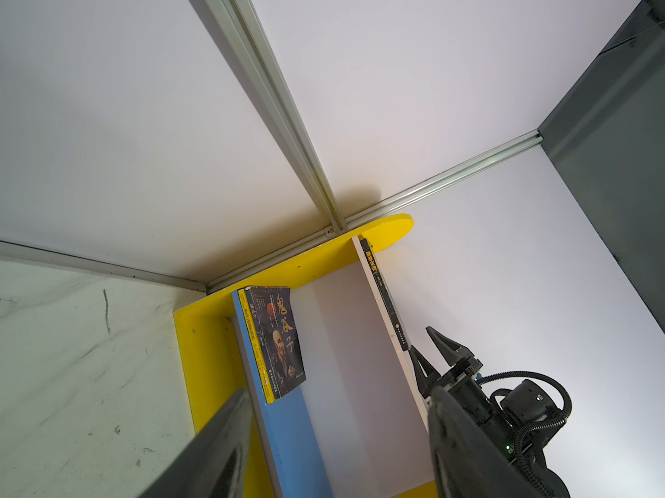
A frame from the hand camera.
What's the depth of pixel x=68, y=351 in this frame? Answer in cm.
Pixel x=68, y=351 sits about 38.2 centimetres away.
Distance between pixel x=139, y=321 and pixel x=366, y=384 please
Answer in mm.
Just about 491 millimetres.
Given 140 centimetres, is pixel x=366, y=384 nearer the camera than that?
Yes.
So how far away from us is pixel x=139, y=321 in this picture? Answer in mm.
Estimated at 509 millimetres.
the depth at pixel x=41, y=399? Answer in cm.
Maybe 33.5 centimetres.
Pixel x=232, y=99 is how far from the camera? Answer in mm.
Around 316 millimetres.
